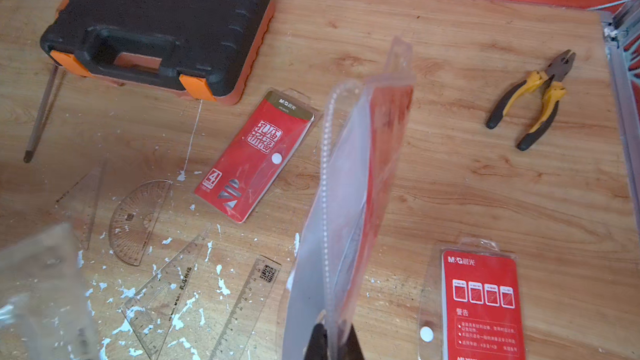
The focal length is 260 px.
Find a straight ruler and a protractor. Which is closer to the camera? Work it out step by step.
Straight ruler: pixel (230, 340), depth ~ 27.2 cm
Protractor: pixel (137, 222), depth ~ 31.7 cm
Compare the depths: 27.2 < 31.7
Answer: straight ruler
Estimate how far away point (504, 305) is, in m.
0.27
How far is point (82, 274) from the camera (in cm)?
29.9
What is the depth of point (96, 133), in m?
0.36
